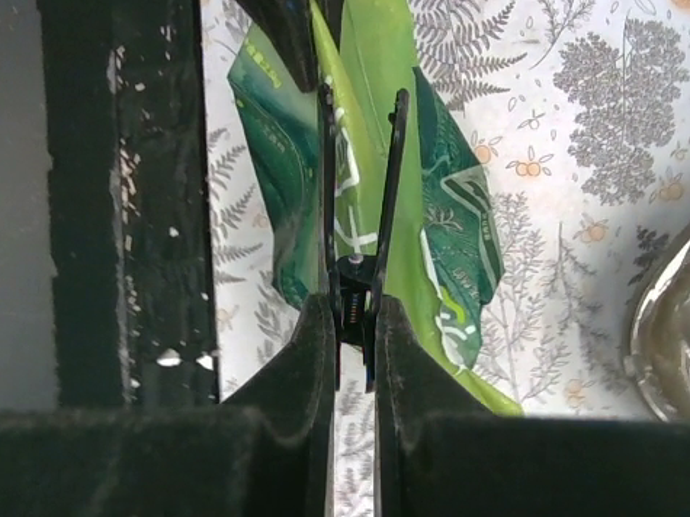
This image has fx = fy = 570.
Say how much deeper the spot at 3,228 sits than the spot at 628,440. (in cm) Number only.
40.3
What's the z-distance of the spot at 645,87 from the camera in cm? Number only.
38.0
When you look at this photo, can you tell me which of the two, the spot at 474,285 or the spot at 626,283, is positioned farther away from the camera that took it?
spot at 626,283
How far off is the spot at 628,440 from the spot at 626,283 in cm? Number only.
38.8
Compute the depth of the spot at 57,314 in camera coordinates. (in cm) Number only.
42.9
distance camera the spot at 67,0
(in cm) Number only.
43.4
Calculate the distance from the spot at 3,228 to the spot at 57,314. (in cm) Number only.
7.8
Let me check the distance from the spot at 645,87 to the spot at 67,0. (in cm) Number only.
43.2
